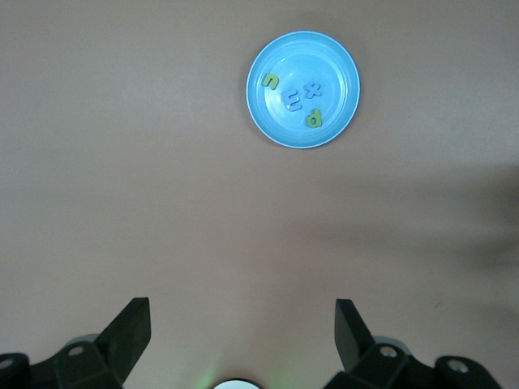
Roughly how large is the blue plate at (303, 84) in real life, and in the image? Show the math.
Physical span: about 19.8 cm
Opposite edges: (262, 130), (344, 48)
Span in the image = sqrt((344 - 262)^2 + (130 - 48)^2) = 116 px
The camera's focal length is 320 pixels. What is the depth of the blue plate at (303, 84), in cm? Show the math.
Distance = focal length * physical span / span in the image = 320 * 19.8 / 116 = 54.6 cm
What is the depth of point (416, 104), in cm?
56.9
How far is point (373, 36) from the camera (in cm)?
55.1
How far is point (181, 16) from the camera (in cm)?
56.4
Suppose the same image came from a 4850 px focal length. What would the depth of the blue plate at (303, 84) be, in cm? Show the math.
Distance = focal length * physical span / span in the image = 4850 * 19.8 / 116 = 827.8 cm
